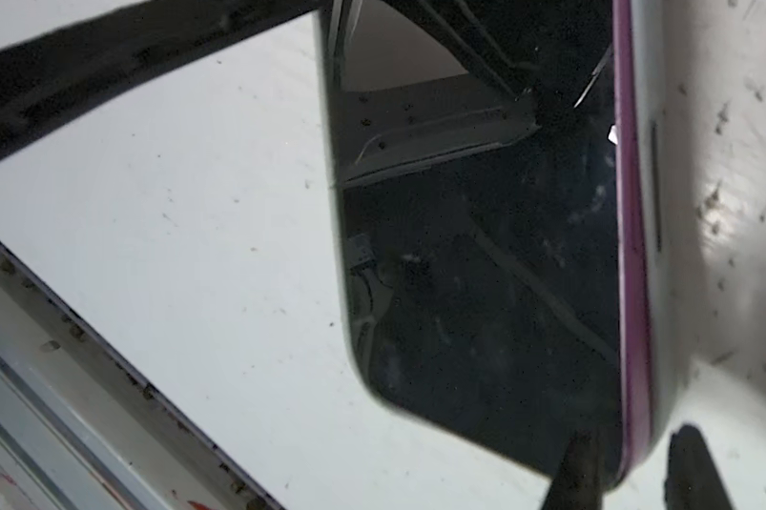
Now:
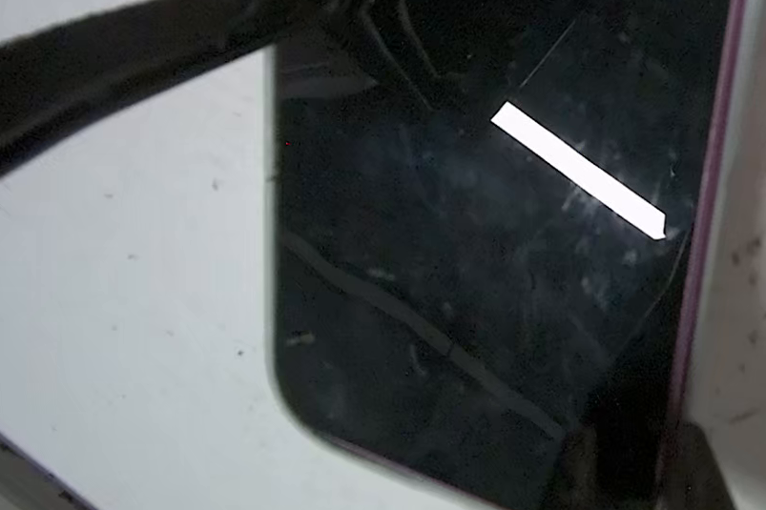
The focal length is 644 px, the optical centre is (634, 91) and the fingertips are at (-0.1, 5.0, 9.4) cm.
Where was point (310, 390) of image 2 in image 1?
[375, 363]
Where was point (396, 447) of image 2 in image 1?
[438, 410]
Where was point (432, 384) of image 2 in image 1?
[454, 350]
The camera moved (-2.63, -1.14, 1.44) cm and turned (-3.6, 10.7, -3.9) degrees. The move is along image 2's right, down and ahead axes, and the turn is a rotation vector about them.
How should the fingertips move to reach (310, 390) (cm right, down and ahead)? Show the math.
Same point in image 1: (375, 363)
Lens distortion: small
Corrected for the turn = (375, 363) rotated by (3.6, -10.7, 3.9) degrees = (212, 318)
Shift in x = 212 - 310 = -98 px
Pixels from centre = 212 - 634 = -422 px
Depth = (focal length * move right - pixels from centre * move ahead) / shift = (644 * (-2.63) - (-422) * 1.44) / (-98) = (-1693.72 - (-607.68)) / (-98) = -1086.04 / (-98) = 11.1 cm
Right of the camera ~ -5.7 cm
Down from the camera ~ 4.8 cm
Offset = (right, down, depth) - fingertips = (-5.7, 4.8, 11.1) - (-0.1, 5.0, 9.4) = (-5.6, -0.2, 1.7) cm
Would the fingertips close on that exact spot? no
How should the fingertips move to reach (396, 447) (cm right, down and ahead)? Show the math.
Same point in image 1: (438, 410)
Lens distortion: small
Corrected for the turn = (438, 410) rotated by (3.6, -10.7, 3.9) degrees = (283, 366)
Shift in x = 283 - 396 = -113 px
Pixels from centre = 283 - 634 = -351 px
Depth = (focal length * move right - pixels from centre * move ahead) / shift = (644 * (-2.63) - (-351) * 1.44) / (-113) = (-1693.72 - (-505.44)) / (-113) = -1188.28 / (-113) = 10.5 cm
Right of the camera ~ -3.9 cm
Down from the camera ~ 5.5 cm
Offset = (right, down, depth) - fingertips = (-3.9, 5.5, 10.5) - (-0.1, 5.0, 9.4) = (-3.8, 0.5, 1.1) cm
Would the fingertips close on that exact spot? maybe
